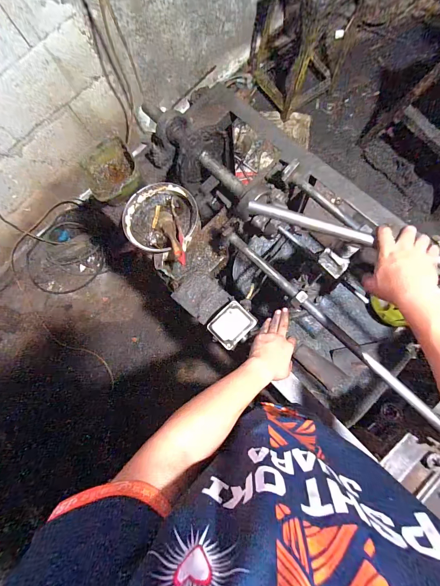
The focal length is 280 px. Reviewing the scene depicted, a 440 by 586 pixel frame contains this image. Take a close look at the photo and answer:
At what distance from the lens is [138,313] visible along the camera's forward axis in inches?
56.94

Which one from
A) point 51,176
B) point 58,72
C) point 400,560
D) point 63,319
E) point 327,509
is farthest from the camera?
point 63,319

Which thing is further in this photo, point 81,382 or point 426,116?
point 81,382

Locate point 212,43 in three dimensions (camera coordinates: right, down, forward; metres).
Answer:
(-0.036, -1.224, 1.375)

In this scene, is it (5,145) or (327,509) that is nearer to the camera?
(327,509)

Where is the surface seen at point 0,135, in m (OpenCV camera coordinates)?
(-0.814, -0.586, 1.041)

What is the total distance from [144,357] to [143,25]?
141.8 centimetres

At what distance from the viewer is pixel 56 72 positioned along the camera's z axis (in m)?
1.023

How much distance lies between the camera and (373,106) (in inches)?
58.91

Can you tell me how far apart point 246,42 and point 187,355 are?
1.706 meters

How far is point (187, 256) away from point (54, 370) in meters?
1.109

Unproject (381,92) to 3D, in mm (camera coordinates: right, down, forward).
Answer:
(869, -1077, 1508)

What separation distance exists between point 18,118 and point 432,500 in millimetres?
1715

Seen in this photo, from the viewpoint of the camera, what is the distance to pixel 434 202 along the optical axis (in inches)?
51.35

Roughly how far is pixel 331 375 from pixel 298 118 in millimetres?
1371

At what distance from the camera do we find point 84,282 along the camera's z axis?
146.0 centimetres

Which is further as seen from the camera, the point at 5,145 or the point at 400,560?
the point at 5,145

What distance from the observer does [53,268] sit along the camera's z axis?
1.488m

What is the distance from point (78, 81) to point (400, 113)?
1.344m

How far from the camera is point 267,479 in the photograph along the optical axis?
10.55 inches

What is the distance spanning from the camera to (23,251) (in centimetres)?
144.9

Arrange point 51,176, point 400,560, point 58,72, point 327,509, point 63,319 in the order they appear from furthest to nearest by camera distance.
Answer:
1. point 63,319
2. point 51,176
3. point 58,72
4. point 327,509
5. point 400,560

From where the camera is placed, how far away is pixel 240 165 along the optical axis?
4.951ft
